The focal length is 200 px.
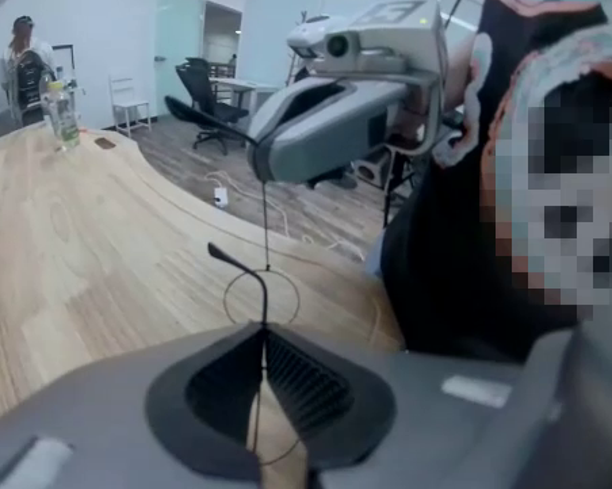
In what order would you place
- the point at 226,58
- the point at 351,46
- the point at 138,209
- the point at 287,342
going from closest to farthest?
the point at 287,342 → the point at 351,46 → the point at 138,209 → the point at 226,58

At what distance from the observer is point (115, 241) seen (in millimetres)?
132

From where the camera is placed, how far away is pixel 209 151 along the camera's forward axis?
204.7 cm

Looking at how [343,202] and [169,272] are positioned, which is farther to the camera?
[343,202]

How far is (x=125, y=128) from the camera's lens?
1903mm

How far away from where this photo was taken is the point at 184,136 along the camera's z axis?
86.87 inches

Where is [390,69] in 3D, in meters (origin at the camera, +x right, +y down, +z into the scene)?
(0.064, -0.115, 0.111)

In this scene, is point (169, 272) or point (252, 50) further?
point (252, 50)

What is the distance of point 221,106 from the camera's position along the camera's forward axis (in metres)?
1.863

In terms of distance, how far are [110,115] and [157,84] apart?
898 mm

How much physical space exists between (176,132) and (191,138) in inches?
15.38

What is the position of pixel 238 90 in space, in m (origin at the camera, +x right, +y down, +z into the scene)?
(-0.671, -1.709, 1.810)

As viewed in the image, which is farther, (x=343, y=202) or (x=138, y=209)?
(x=343, y=202)

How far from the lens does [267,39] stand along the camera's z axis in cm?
192.5

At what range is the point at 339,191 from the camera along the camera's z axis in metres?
1.958

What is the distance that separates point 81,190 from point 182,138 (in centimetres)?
271.9

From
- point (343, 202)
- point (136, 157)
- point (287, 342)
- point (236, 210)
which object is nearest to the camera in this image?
point (287, 342)

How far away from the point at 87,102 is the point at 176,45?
5.409 ft

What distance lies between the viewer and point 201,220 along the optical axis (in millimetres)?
185

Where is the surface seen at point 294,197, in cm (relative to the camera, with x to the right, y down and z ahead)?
(-8.9, -39.6, 168.4)

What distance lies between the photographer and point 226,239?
7.11 inches

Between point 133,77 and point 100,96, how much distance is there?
558 millimetres

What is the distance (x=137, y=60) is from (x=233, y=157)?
86.97 inches
